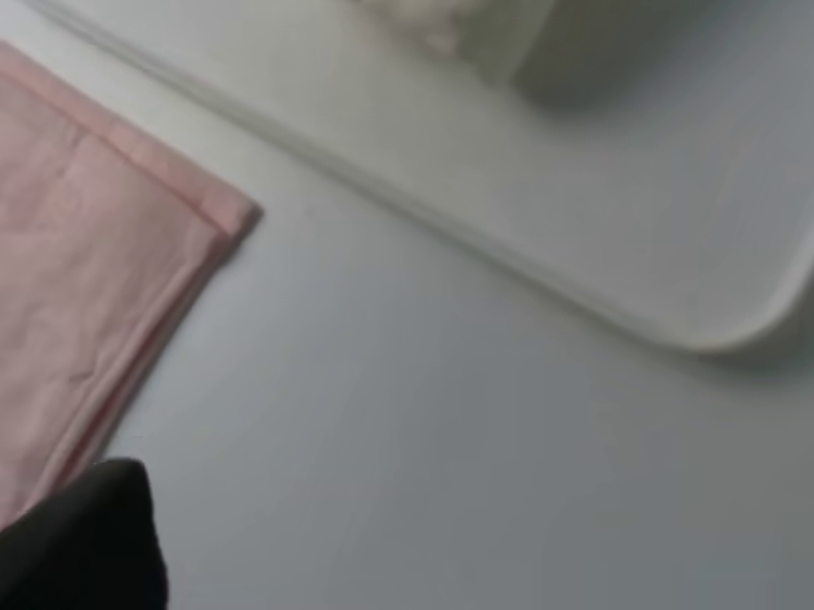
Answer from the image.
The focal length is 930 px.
Query: Going 30 cm along the direction the fingers point: short of the pink towel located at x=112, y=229 still? Write 1 for yes and 0 for no.
Result: 0
Query: What's the distance to the tray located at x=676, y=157 from the camera position?
Result: 30.8 cm from the camera.
Query: Where's the tray relative to the claw, left or right?
Result: Right.
Query: Horizontal alignment with the pink towel requires moving which way, left or right?
Result: Left, as far as I can tell.
